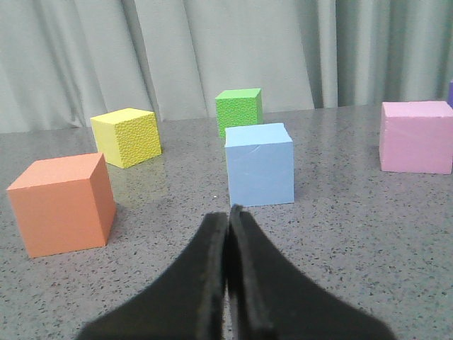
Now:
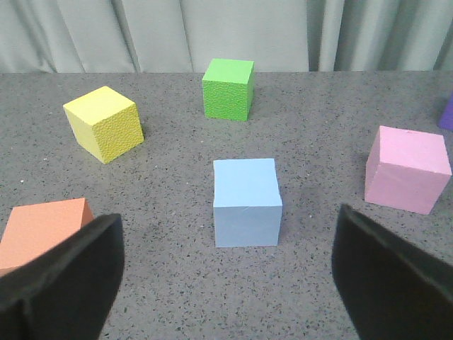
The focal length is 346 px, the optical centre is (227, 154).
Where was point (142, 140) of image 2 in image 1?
[160, 153]
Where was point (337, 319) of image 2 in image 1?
[367, 245]
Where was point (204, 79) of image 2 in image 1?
[216, 99]
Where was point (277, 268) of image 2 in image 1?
[296, 216]
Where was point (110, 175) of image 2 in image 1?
[127, 174]
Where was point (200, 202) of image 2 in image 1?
[215, 183]
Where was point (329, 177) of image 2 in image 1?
[343, 160]
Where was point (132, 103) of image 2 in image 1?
[152, 112]
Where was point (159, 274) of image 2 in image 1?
[172, 228]
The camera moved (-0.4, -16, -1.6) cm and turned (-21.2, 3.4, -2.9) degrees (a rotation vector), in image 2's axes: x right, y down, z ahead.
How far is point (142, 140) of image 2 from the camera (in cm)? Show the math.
Same point in image 1: (160, 153)
Lens distortion: small
With the camera's turn undone = (160, 153) rotated by (21.2, -3.4, 2.9) degrees = (136, 13)
Parallax in y = 13 - 140 = -127 px
Pixels from centre = 13 - 154 = -141 px
Depth = (focal length * move down - pixels from centre * move ahead) / parallax = (346 * (-16) - (-141) * (-1.6)) / (-127) = (-5536 - 225.6) / (-127) = -5761.6 / (-127) = 45.4 cm
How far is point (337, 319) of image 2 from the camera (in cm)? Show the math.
Same point in image 1: (367, 245)
Lens distortion: small
With the camera's turn undone = (367, 245) rotated by (21.2, -3.4, 2.9) degrees = (338, 120)
Parallax in y = 120 - 319 = -199 px
Pixels from centre = 120 - 154 = -34 px
Depth = (focal length * move down - pixels from centre * move ahead) / parallax = (346 * (-16) - (-34) * (-1.6)) / (-199) = (-5536 - 54.4) / (-199) = -5590.4 / (-199) = 28.1 cm
